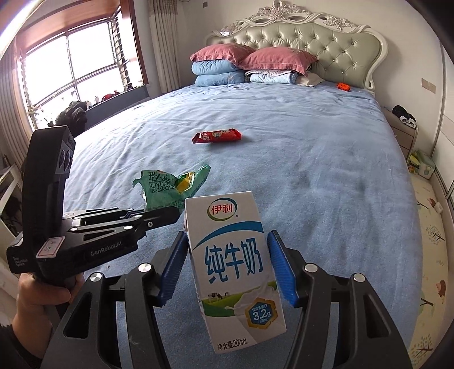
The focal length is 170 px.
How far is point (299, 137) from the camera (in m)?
0.369
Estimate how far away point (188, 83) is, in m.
2.042
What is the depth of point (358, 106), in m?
0.596
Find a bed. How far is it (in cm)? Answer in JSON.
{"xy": [326, 170], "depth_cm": 26.8}
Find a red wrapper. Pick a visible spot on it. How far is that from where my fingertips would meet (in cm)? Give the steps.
Where the fingertips would meet: at (227, 239), depth ≈ 12.9 cm
Red wrapper: at (217, 136), depth ≈ 37.9 cm
Forward = object depth - fingertip depth = 37.9 - 12.9 = 25.0 cm
Right of the fingertips ≈ -2.0 cm
Down from the fingertips ≈ -15.8 cm
Distance = √(forward² + right² + down²) = √(25.0² + (-2.0)² + (-15.8)²) = 29.6 cm
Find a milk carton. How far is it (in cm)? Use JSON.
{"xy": [235, 272], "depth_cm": 9.8}
